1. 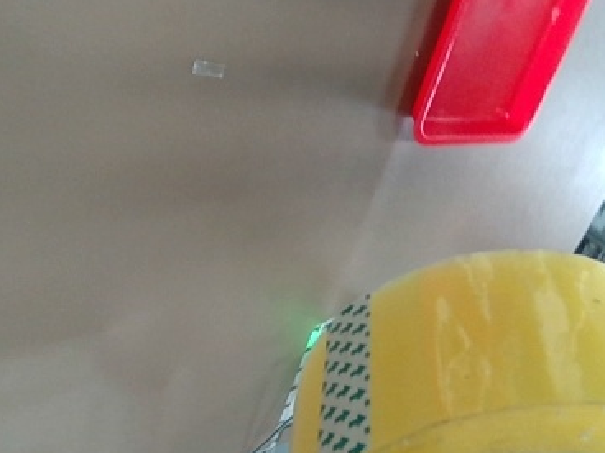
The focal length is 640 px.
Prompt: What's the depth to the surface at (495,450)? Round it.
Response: approx. 11 centimeters

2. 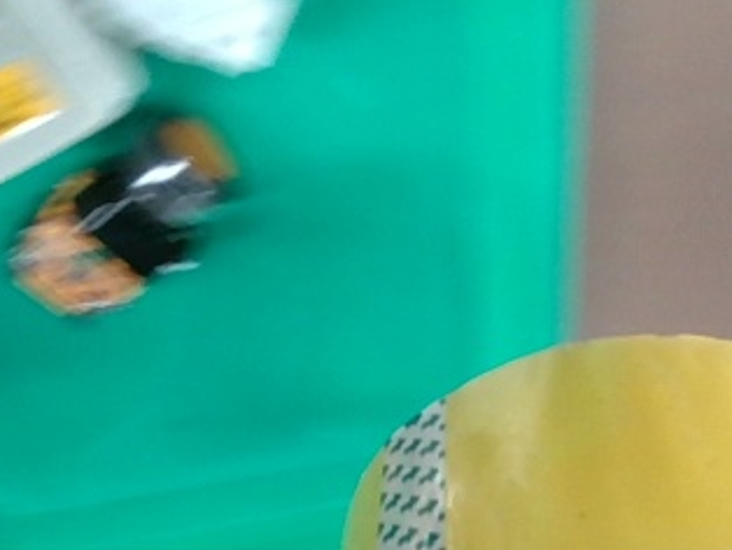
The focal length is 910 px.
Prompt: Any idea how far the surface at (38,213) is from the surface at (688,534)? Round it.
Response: approx. 24 centimeters

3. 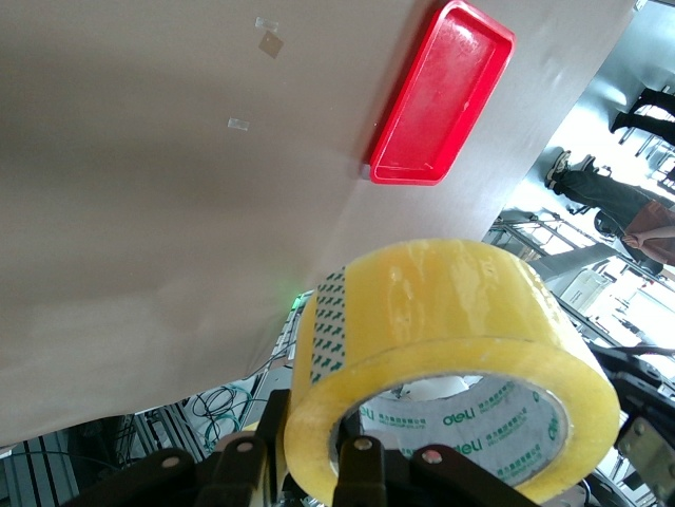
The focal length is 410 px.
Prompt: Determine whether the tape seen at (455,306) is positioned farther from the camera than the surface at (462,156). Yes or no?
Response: no

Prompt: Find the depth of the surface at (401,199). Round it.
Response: approx. 96 centimeters

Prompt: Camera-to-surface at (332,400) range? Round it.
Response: approx. 12 centimeters

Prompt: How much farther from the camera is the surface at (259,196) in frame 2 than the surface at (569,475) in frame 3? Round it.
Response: 15 centimeters

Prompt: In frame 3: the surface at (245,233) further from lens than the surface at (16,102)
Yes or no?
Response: yes

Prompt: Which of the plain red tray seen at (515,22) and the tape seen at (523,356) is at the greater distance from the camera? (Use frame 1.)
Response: the plain red tray

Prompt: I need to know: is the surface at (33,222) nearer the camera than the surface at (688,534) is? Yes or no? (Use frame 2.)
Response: no

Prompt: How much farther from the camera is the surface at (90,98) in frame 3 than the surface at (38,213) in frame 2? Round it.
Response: 14 centimeters

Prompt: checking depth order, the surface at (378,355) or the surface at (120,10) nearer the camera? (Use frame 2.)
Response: the surface at (120,10)

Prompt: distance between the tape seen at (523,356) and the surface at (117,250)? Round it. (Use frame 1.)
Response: approx. 58 centimeters

